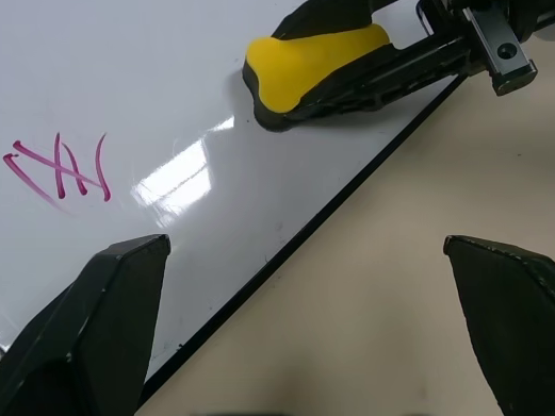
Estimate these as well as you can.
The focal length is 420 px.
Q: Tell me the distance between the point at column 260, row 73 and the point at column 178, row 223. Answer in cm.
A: 6.9
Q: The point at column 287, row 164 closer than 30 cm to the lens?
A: Yes.
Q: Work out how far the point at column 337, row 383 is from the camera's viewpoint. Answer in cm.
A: 14.8
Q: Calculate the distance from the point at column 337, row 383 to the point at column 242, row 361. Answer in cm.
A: 3.5
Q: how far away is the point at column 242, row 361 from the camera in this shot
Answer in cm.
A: 15.2
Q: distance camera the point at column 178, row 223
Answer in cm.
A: 16.0
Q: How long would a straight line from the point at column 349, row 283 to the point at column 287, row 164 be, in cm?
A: 5.8
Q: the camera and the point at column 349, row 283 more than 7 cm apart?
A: Yes.
